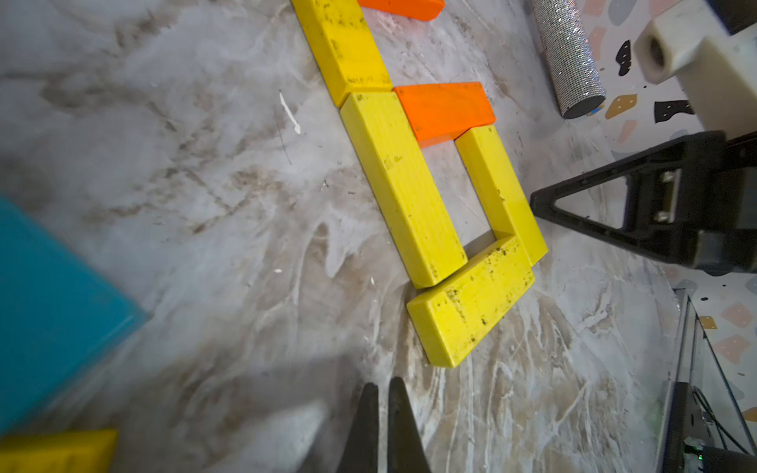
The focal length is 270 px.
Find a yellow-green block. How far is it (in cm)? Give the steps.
Position in the image: (455, 312)
Edge pixels: (455, 273), (492, 327)
Span in pixels = √((492 − 455)² + (327 − 273)²) = 65 px
Actual span ≈ 3.1 cm
Distance from the camera = focal length × actual span / span in pixels = 270 × 3.1 / 65 = 12.9 cm
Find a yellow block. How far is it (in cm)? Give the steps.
Position in the image: (374, 119)
Edge pixels: (363, 93), (443, 279)
Span in pixels = √((443 − 363)² + (279 − 93)²) = 202 px
Actual span ≈ 8.7 cm
Distance from the camera = focal length × actual span / span in pixels = 270 × 8.7 / 202 = 11.6 cm
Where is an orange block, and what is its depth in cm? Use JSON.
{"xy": [445, 109], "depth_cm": 15.5}
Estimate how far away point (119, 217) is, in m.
0.08
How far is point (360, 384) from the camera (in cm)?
10.3
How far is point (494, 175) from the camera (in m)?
0.17
